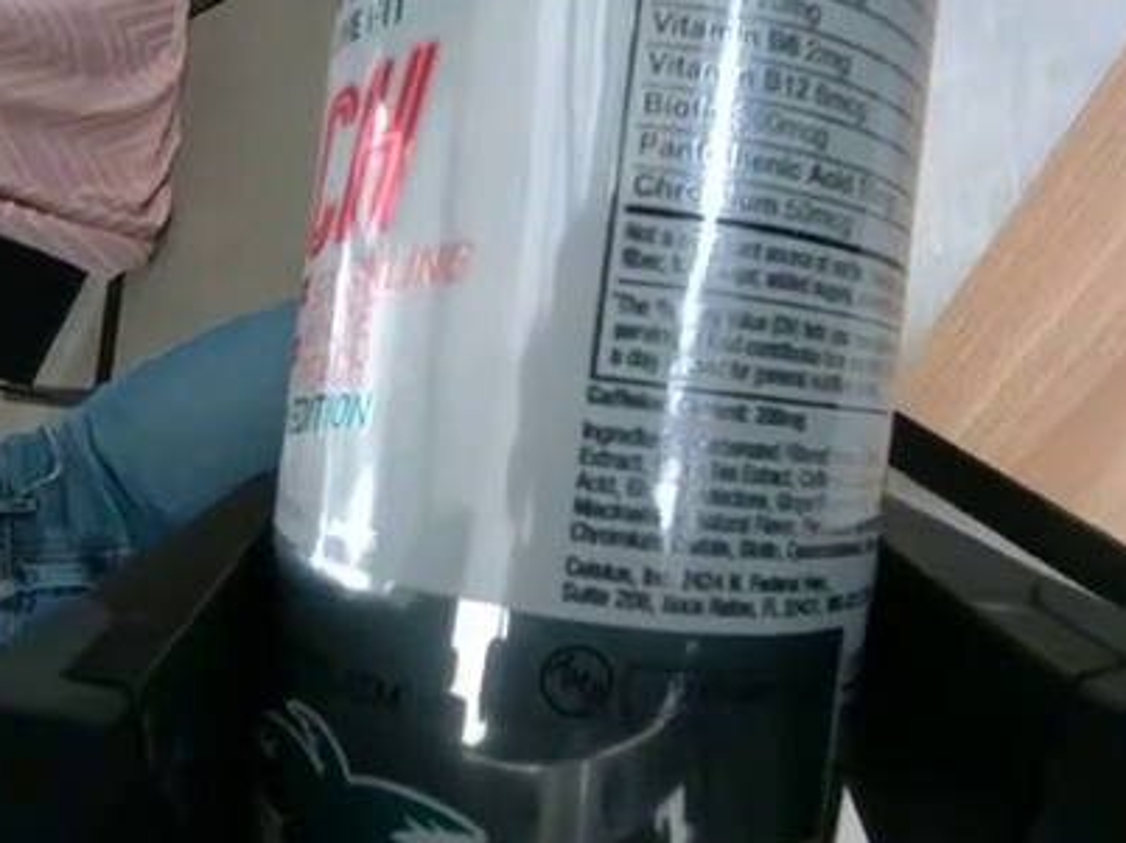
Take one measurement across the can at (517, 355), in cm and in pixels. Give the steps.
True size ~ 5.3 cm
Edge pixels: (301, 332), (888, 395)
Size in pixels = sqrt((888 - 301)**2 + (395 - 332)**2) = 590 px
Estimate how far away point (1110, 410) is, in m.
0.282
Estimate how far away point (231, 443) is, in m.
0.732
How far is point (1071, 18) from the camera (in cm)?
34.9
